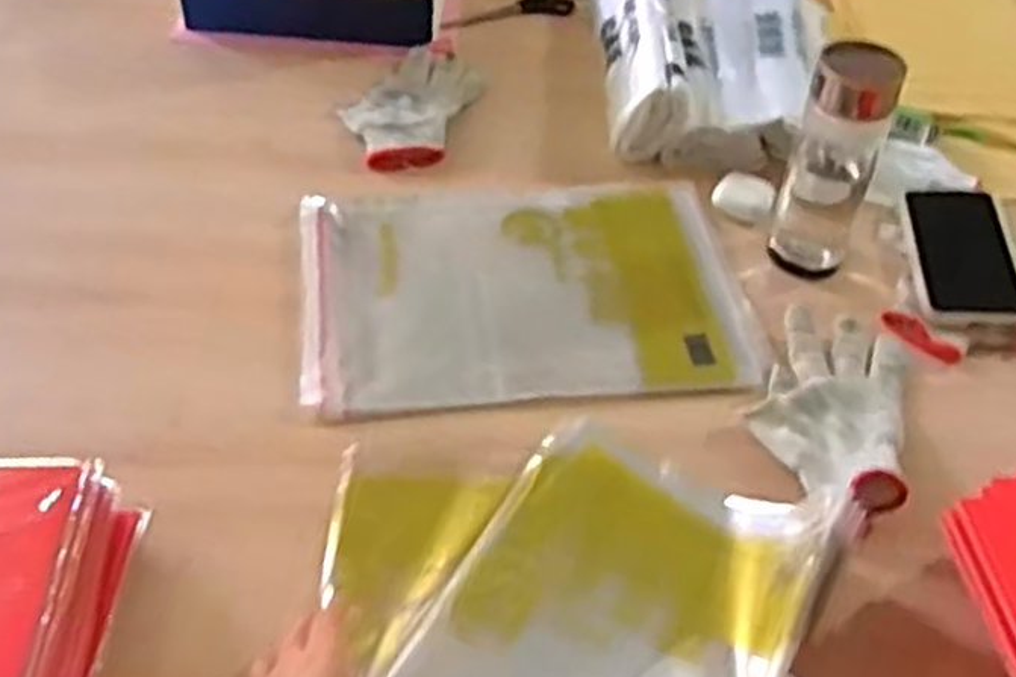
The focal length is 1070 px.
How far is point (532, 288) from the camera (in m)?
0.843
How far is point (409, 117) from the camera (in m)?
0.999
